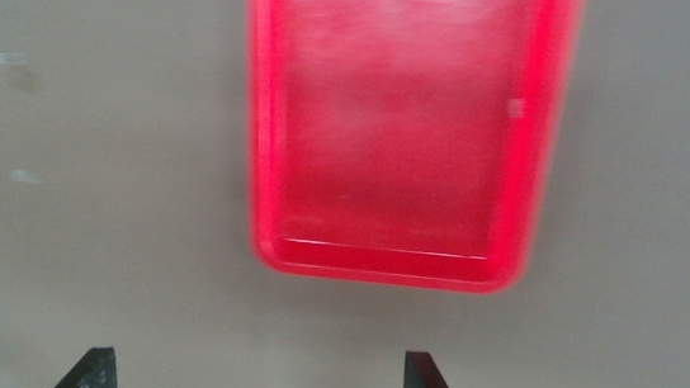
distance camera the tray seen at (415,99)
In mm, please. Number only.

458

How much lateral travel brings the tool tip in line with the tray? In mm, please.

right 124

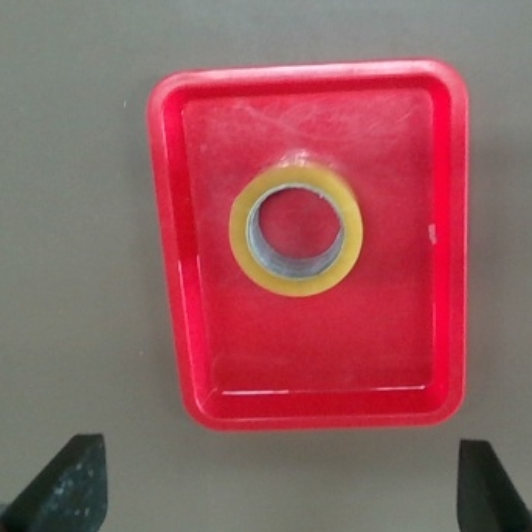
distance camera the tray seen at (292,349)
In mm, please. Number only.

585

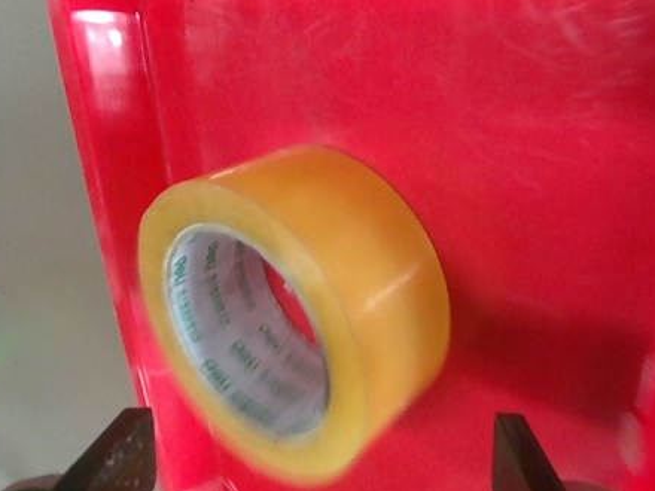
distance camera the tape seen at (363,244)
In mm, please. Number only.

180

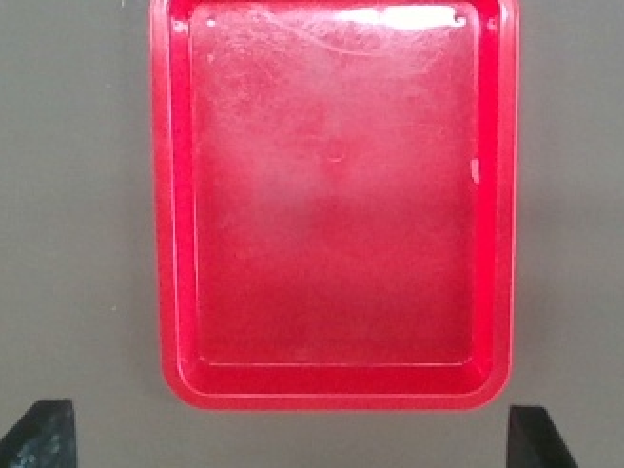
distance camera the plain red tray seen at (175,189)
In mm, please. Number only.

552

